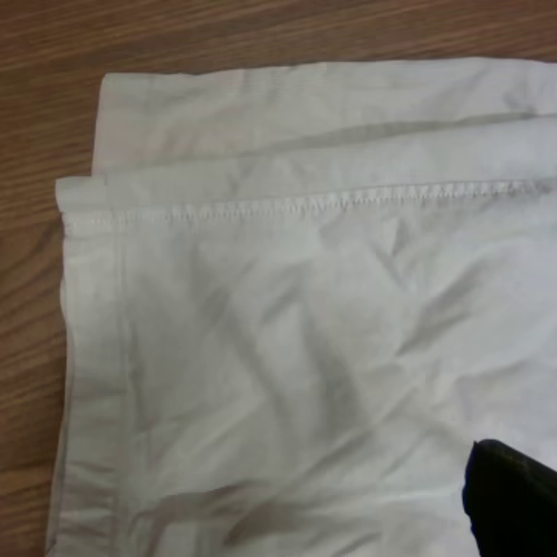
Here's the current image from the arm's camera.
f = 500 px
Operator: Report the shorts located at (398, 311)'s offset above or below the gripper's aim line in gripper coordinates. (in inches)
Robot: down 2.4
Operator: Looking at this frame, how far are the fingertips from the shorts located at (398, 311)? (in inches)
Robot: 7.7
